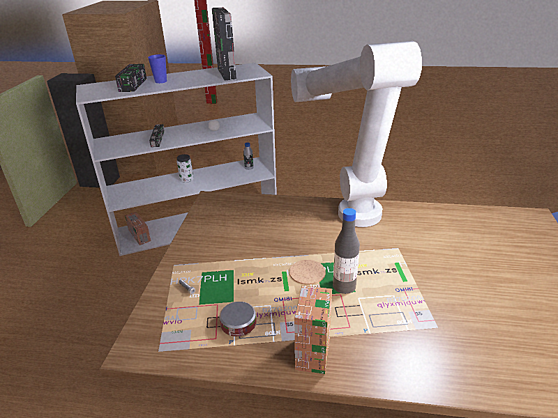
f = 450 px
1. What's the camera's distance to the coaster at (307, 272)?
3.9 feet
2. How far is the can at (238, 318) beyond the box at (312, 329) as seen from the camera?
0.5 feet
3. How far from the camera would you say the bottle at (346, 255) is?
3.5 feet
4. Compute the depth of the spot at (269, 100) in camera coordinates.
7.2 feet
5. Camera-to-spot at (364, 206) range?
4.5 feet
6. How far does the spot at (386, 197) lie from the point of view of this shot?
9.0 feet
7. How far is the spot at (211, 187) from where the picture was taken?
7.6 feet
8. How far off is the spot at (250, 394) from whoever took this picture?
5.3 feet
